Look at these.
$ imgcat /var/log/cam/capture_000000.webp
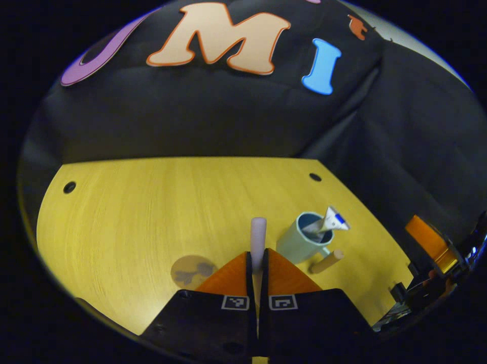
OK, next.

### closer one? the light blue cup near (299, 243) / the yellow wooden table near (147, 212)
The light blue cup.

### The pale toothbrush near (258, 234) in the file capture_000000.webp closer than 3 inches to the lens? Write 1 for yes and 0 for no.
0

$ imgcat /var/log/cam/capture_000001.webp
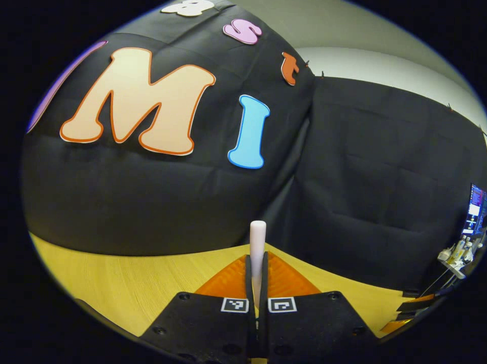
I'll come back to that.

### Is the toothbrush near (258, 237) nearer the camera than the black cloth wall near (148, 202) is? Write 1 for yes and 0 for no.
1

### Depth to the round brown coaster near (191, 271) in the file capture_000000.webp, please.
8.9 inches.

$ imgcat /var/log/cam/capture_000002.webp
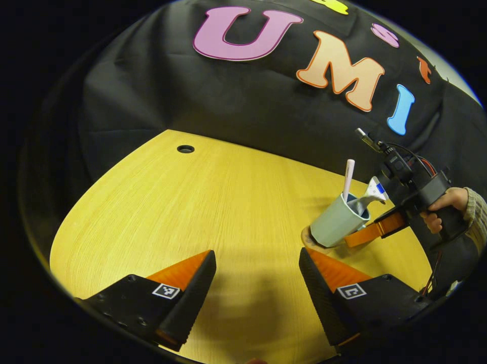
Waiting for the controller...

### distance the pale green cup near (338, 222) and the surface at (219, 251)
8.4 inches.

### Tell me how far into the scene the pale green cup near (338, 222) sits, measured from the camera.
9.6 inches.

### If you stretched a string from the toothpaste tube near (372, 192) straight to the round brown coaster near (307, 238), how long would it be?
6.7 inches.

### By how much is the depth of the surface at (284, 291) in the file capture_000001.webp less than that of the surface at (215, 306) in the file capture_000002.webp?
3.5 inches.

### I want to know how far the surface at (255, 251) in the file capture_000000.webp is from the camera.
4.9 inches.

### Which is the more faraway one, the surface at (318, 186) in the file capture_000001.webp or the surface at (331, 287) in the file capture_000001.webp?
The surface at (318, 186) in the file capture_000001.webp.

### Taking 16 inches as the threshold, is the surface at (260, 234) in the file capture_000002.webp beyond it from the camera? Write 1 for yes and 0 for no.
0

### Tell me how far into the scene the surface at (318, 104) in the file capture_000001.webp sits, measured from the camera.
27.1 inches.

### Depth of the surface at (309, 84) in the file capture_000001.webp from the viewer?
26.8 inches.

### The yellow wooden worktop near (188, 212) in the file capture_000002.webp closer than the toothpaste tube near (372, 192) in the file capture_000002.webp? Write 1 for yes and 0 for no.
0

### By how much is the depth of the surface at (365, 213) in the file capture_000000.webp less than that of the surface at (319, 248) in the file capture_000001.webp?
6.9 inches.

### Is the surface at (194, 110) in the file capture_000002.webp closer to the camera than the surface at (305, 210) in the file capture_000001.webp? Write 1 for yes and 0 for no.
1

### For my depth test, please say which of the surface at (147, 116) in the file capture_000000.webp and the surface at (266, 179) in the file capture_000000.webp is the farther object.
The surface at (266, 179) in the file capture_000000.webp.

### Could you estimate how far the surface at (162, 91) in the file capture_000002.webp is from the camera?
17.0 inches.

